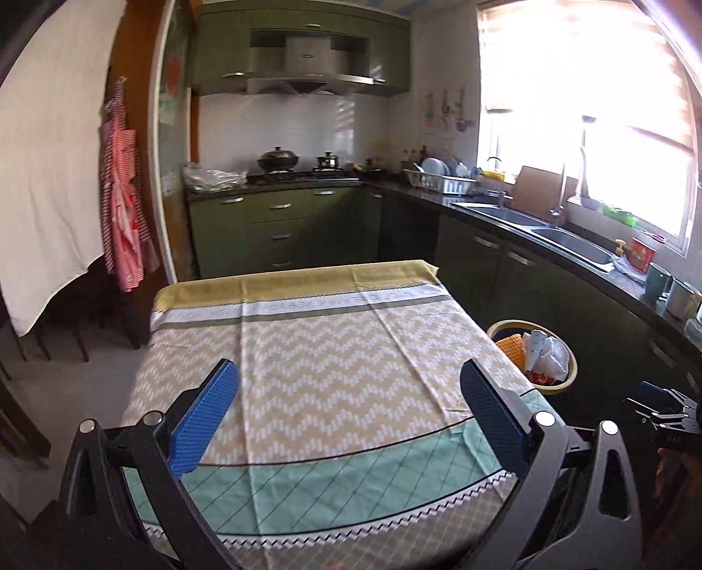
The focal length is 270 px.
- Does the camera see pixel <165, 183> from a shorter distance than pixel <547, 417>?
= Nope
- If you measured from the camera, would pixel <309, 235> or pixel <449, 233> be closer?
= pixel <449, 233>
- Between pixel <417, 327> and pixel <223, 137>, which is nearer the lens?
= pixel <417, 327>
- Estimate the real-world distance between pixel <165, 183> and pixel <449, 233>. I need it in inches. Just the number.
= 57.9
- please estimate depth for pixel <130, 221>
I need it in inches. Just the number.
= 37.0
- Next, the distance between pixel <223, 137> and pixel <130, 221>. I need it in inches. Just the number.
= 50.8
